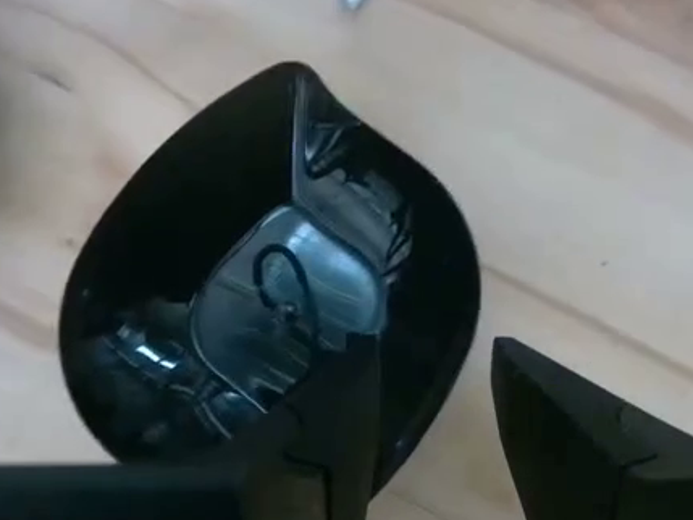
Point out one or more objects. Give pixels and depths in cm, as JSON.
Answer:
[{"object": "glossy black rounded mini plate", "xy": [249, 338], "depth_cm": 12.5}]

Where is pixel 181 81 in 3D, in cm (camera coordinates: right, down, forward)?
(-4.8, -5.2, 15.7)

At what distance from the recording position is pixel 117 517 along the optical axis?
3.7 centimetres

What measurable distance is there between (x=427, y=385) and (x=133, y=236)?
0.078 m

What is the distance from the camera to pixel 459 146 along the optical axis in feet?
0.481

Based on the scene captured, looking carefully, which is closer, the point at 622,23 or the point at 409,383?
the point at 409,383

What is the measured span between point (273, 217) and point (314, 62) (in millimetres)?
54

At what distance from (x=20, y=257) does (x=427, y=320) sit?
4.42 inches

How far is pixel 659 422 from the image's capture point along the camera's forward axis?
0.216 ft

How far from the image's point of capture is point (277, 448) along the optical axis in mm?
62

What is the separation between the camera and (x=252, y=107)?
143 mm

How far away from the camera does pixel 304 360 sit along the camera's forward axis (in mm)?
124

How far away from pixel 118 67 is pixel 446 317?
0.120 metres

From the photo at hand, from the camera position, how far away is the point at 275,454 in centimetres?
6.1

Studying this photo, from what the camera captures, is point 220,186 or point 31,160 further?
point 31,160

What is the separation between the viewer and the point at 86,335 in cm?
12.4

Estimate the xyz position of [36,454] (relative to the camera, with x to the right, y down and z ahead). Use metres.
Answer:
(-0.079, 0.050, 0.138)

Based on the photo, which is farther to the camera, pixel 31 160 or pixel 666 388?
pixel 31 160
